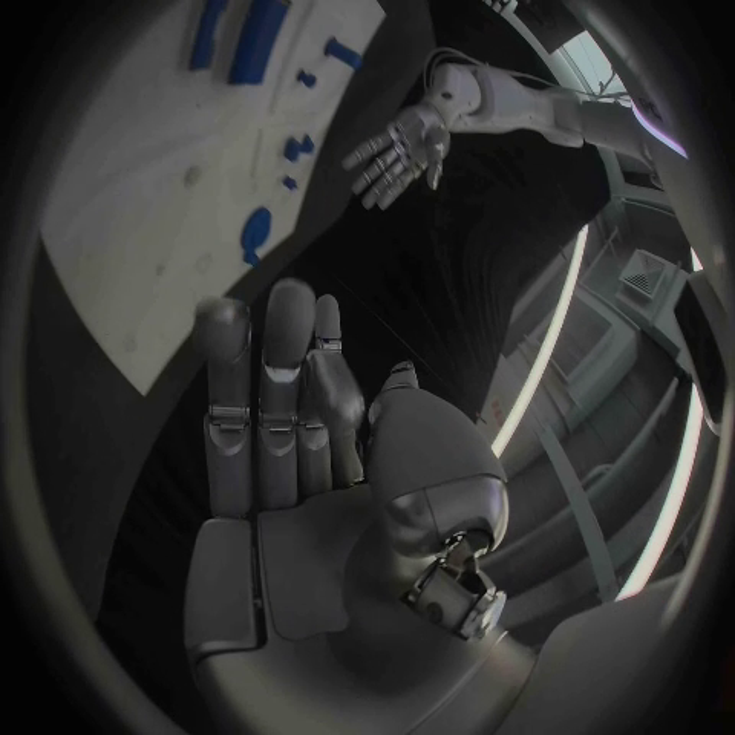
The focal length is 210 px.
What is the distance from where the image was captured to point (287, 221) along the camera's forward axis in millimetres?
400

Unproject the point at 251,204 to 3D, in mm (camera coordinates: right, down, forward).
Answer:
(-168, -197, 251)

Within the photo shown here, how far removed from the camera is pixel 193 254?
0.643 ft

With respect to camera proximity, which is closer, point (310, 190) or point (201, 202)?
point (201, 202)

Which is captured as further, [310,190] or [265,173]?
[310,190]

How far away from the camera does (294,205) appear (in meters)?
0.39

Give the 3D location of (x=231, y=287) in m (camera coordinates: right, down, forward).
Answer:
(-0.248, -0.121, 0.337)

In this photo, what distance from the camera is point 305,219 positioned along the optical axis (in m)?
0.49

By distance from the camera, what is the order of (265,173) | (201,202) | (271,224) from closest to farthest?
(201,202) → (265,173) → (271,224)

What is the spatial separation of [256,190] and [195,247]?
114mm

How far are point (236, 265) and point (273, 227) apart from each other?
10.3 cm

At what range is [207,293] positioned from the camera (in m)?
0.27

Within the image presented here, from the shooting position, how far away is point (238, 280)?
0.35 meters

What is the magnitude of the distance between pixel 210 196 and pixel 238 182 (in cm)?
4.6

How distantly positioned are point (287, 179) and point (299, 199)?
4.11 inches

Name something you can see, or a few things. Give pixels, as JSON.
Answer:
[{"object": "board", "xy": [169, 153]}]

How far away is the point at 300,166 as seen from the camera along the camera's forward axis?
0.30 metres

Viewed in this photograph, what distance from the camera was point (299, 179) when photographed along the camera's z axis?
32.6 centimetres
